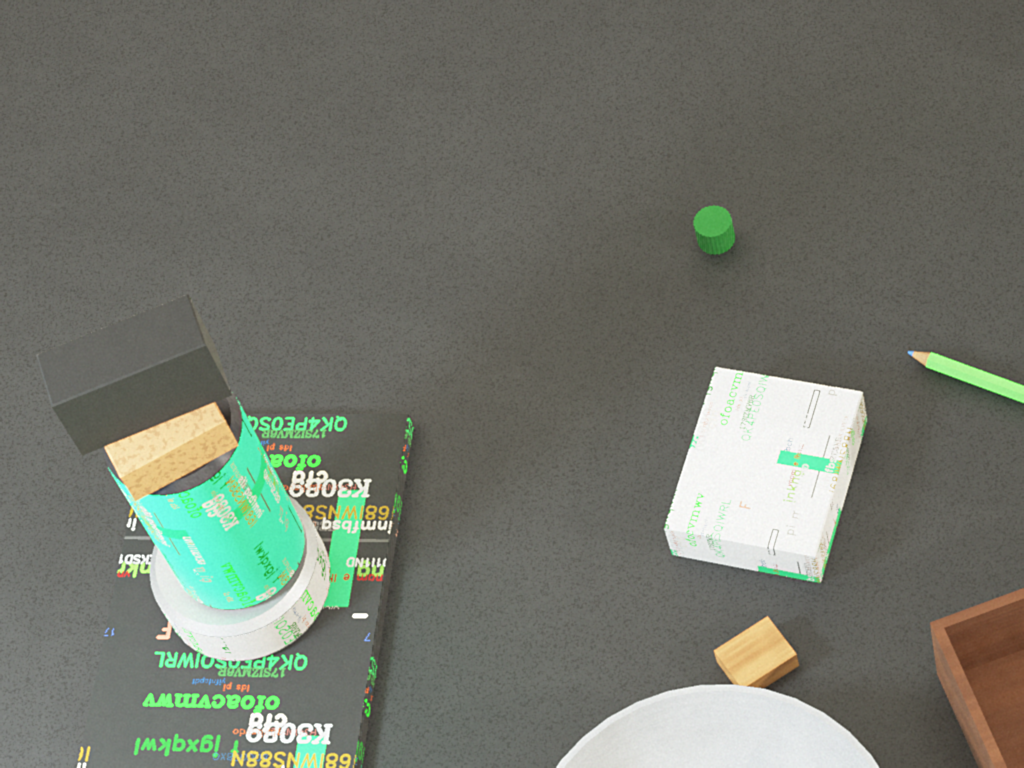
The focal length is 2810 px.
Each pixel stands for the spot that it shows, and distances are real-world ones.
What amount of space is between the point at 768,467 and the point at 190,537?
0.28 metres

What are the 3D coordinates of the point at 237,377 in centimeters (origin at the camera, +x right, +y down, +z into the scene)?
(-14.5, -0.3, 148.5)

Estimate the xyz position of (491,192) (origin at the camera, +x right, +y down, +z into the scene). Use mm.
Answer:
(-11, -104, 1518)

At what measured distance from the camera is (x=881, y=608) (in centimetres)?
134.4

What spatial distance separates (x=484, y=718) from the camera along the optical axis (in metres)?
1.35

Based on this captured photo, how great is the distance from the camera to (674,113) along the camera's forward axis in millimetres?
1522

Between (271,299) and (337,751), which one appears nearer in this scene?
(337,751)

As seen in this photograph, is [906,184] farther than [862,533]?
Yes

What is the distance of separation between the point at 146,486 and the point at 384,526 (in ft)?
0.62

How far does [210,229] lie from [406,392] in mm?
163

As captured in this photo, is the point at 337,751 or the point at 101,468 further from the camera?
the point at 101,468

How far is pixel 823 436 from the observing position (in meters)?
1.37

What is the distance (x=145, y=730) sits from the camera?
137.4cm

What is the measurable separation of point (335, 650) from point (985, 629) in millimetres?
317

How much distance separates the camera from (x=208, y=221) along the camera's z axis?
1544 millimetres

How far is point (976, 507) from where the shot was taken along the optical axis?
1.36m

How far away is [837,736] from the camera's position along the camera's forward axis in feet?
4.16
